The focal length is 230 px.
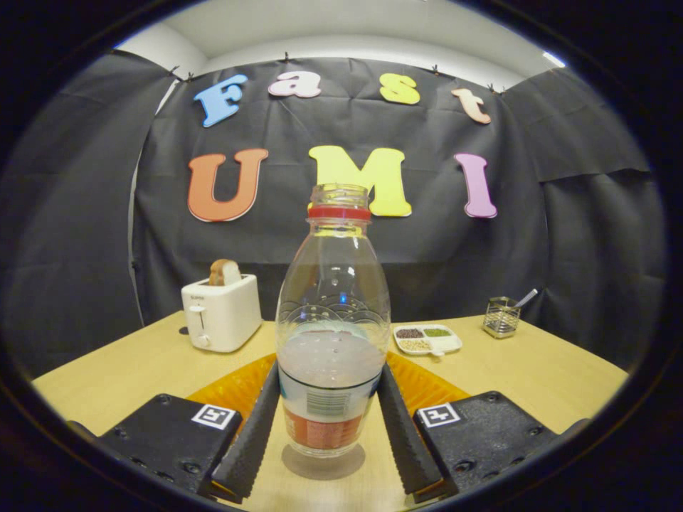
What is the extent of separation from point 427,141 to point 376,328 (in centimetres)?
96.8

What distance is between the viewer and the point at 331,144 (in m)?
0.761

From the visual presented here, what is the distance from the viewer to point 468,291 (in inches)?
31.19

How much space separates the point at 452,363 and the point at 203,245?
81.6 centimetres

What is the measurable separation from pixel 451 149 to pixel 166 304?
1341mm

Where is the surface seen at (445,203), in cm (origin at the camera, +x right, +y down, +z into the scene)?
(38.5, -22.5, 78.2)

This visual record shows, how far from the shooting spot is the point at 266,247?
715 millimetres

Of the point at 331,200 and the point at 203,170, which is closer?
the point at 331,200

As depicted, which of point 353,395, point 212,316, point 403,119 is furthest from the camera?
point 403,119

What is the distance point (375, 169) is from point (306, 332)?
78.7 cm

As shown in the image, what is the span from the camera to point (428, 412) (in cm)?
6.6

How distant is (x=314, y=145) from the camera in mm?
752

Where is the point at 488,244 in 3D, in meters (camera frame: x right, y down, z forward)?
(0.588, -0.059, 0.800)

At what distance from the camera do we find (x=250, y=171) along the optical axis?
718 mm

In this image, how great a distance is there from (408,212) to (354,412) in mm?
754

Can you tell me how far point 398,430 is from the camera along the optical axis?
6.7 cm

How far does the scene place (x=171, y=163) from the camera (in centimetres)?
67.6

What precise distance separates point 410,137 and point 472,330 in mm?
820

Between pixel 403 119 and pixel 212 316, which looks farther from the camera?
pixel 403 119

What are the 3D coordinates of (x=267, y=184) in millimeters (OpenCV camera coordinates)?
(-245, -278, 723)

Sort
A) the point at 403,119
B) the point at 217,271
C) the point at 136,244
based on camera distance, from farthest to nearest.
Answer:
1. the point at 403,119
2. the point at 136,244
3. the point at 217,271

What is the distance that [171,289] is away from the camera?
69.3 centimetres
